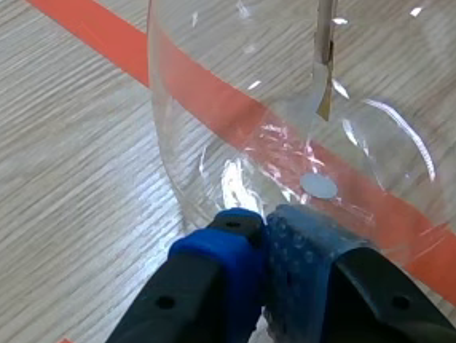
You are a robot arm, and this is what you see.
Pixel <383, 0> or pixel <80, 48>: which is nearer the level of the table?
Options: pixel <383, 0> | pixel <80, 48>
pixel <80, 48>
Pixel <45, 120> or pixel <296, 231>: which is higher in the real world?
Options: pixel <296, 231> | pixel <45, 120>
pixel <296, 231>
